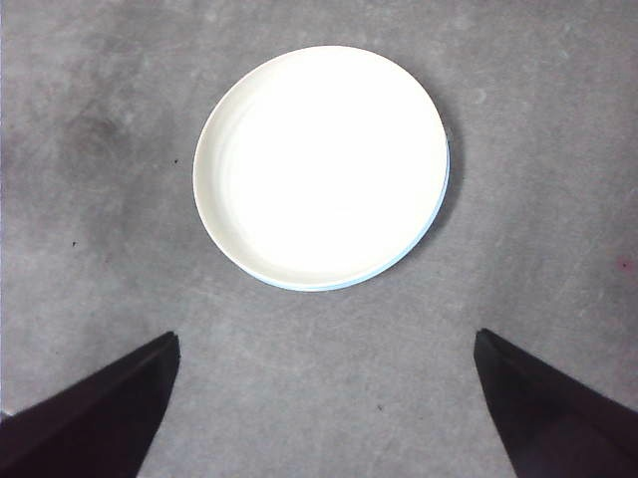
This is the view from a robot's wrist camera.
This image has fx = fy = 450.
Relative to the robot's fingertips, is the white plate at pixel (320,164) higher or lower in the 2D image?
Higher.
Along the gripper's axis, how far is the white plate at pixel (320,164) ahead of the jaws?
About 27 centimeters.
